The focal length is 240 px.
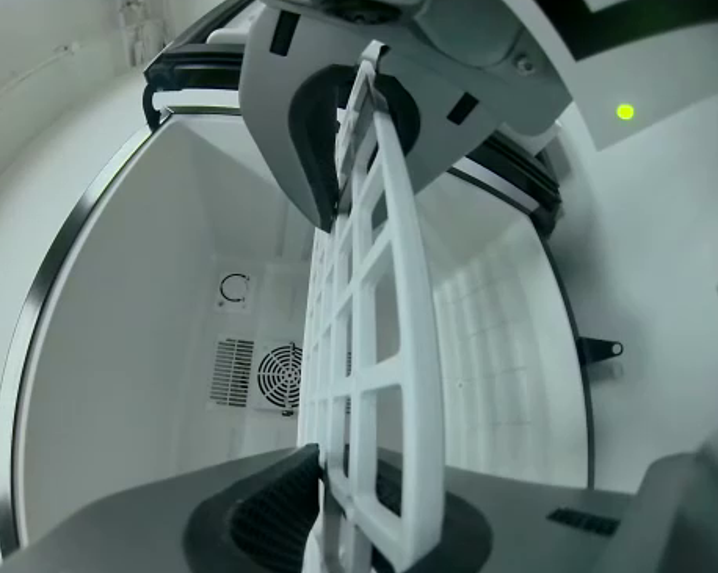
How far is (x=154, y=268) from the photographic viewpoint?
182mm

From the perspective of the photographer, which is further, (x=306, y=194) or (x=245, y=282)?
(x=245, y=282)

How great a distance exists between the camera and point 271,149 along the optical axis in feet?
0.281

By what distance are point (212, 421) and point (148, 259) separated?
7.88 inches

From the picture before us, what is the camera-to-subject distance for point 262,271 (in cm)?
32.3

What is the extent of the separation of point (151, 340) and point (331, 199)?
219 millimetres

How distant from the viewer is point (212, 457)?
0.202 m

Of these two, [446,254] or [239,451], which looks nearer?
[239,451]

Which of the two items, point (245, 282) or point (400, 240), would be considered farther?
point (245, 282)

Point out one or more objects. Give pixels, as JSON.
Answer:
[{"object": "round fan vent", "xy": [281, 379]}, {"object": "shelf", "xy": [373, 395]}]

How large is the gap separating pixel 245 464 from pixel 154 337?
20.1 centimetres

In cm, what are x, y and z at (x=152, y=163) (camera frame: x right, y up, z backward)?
(-16.8, 11.3, -15.1)

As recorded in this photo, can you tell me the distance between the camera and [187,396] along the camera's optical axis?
22.1 centimetres

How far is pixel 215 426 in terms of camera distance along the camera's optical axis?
22.0cm

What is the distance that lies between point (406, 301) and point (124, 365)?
23.3 centimetres

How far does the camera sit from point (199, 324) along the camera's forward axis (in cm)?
26.9

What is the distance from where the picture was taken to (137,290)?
15.9cm

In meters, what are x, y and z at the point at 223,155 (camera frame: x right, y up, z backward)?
(-0.129, 0.136, -0.204)
